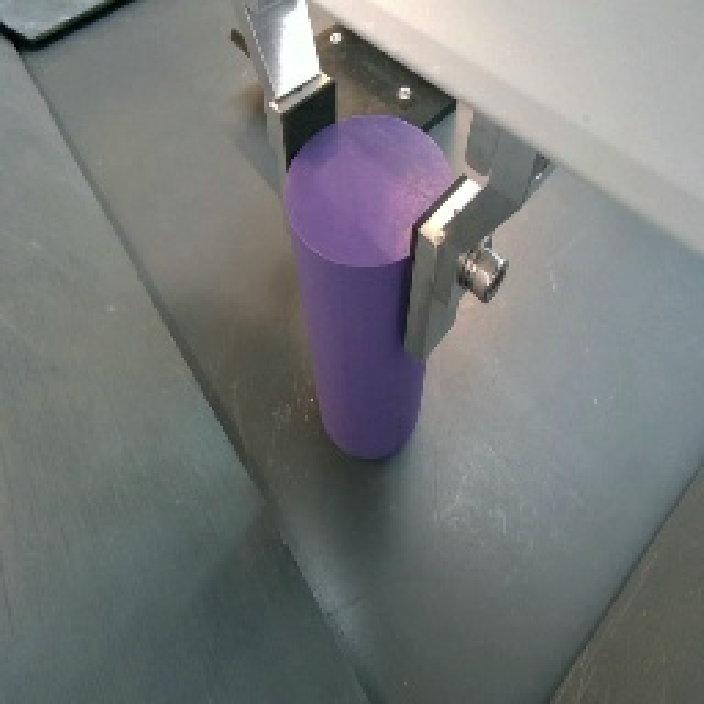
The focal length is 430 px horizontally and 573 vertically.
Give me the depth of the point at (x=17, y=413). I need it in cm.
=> I'd say 14.5 cm.
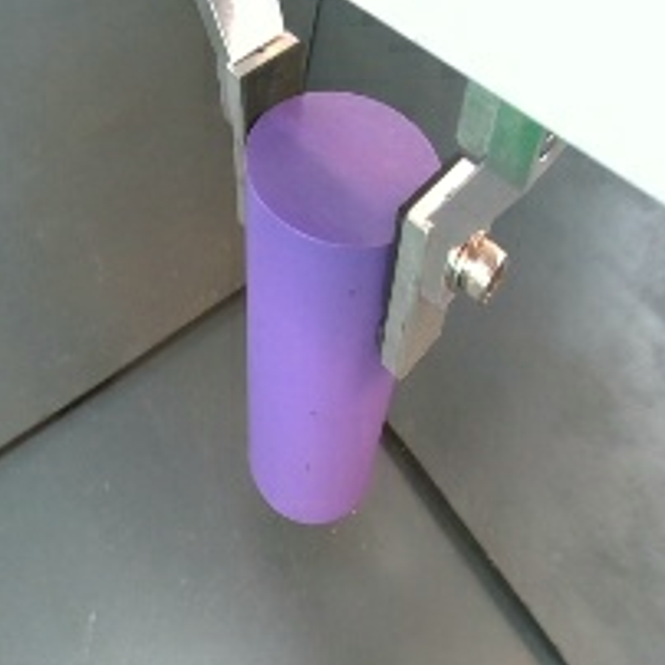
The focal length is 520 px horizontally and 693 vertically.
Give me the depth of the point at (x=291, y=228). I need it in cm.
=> I'd say 12.6 cm.
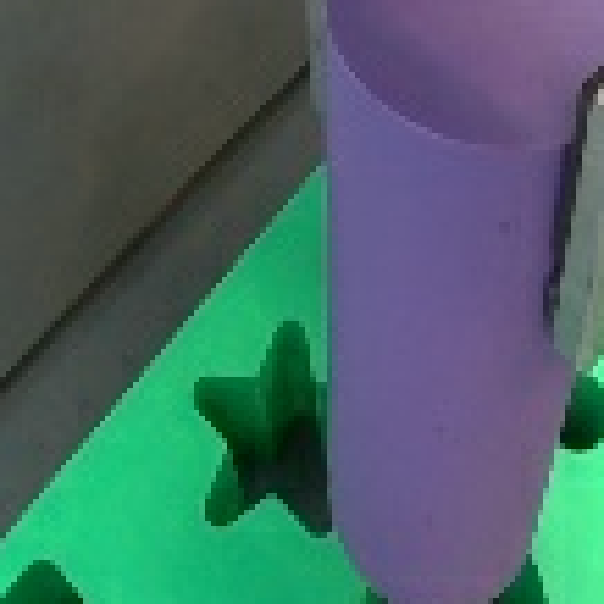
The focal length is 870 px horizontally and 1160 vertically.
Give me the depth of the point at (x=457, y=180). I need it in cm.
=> I'd say 12.3 cm.
